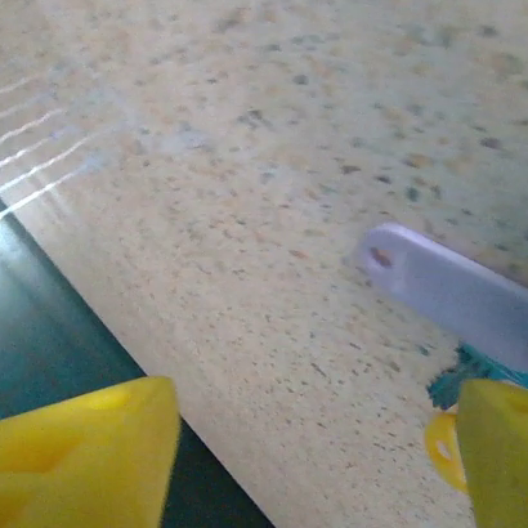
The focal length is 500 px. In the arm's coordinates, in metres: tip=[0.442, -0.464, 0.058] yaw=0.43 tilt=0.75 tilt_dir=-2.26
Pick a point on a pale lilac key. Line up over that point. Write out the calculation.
Pale lilac key: at (460, 299)
Going straight down, the gripper lands at: (420, 283)
Error right in the image: about 0.010 m
Error up in the image: about 0.002 m
Image right, in the arm's axes = (cos(yaw), sin(yaw)) = (cos(0.43), sin(0.43)) = (0.909, 0.417)
Image up, in the arm's axes = (-sin(yaw), cos(yaw)) = (-0.417, 0.909)
Move = error right * image right + error up * image up = 0.010 * (0.909, 0.417) + 0.002 * (-0.417, 0.909) = (0.008, 0.006) m
New position = tip + move = (0.442, -0.464) + (0.008, 0.006) = (0.450, -0.458) m
Distance to move = sqrt(0.008^2 + 0.006^2) = 0.010 m
Lined up before moving (within 0.02 m)? 0.010 < 0.02, so yes
